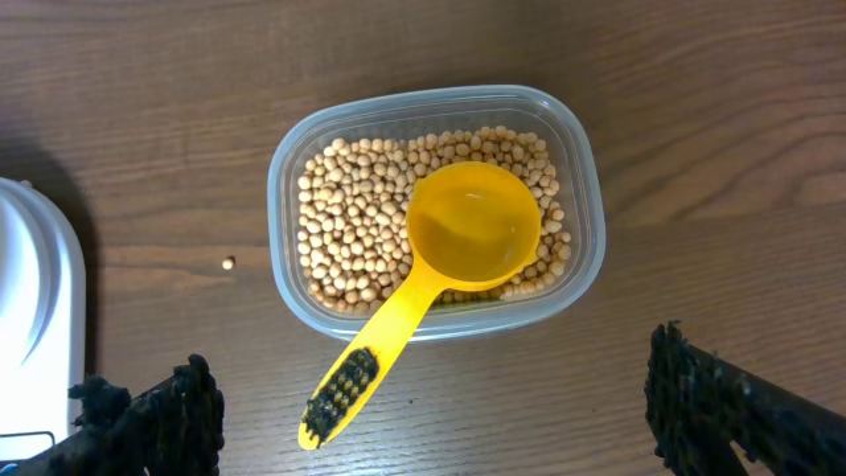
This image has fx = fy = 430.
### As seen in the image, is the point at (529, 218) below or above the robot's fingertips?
above

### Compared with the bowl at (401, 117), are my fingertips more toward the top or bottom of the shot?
bottom

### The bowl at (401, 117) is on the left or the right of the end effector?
left

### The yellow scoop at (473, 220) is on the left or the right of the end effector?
right

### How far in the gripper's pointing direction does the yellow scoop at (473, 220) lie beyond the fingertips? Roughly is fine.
roughly 13 centimeters

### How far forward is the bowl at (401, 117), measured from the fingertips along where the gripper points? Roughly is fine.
roughly 16 centimeters

